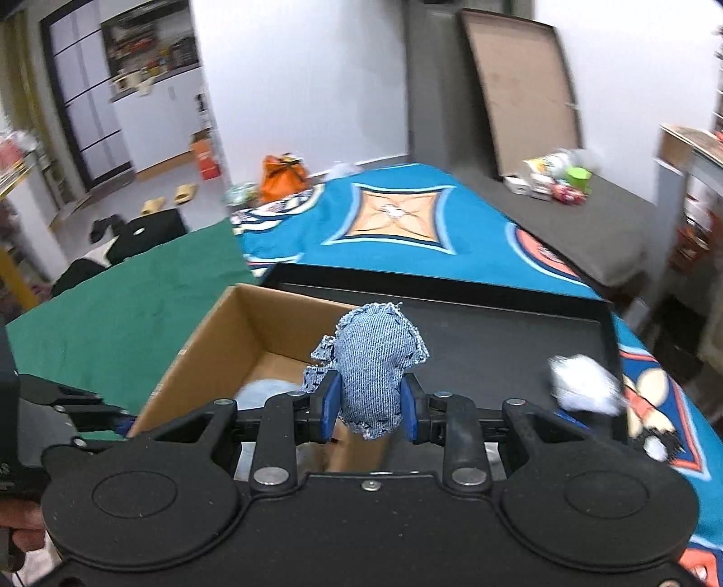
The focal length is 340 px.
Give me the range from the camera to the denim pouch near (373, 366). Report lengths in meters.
approx. 0.122 meters
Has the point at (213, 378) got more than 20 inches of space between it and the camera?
no
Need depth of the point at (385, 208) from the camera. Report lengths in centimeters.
approx. 54.6 centimeters
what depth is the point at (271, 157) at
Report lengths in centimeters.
approx. 128.4 centimeters
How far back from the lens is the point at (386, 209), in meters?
approx. 0.543 meters
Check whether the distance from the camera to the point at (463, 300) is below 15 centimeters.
no
